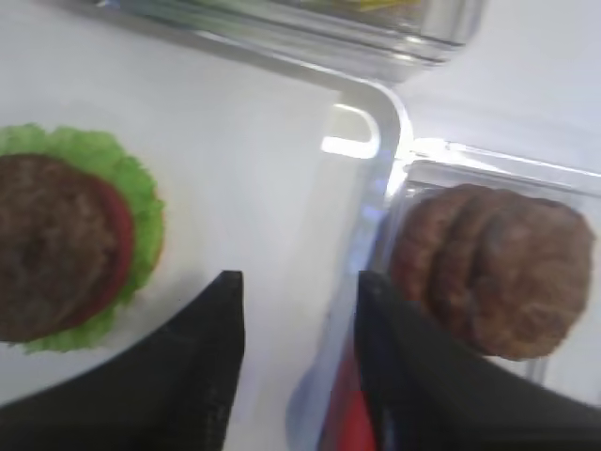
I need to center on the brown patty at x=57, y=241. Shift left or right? Left
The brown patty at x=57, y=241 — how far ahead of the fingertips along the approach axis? 9.8 centimetres
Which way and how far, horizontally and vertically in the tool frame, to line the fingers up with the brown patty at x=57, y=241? 11.7 centimetres to the left, then 2.8 centimetres down
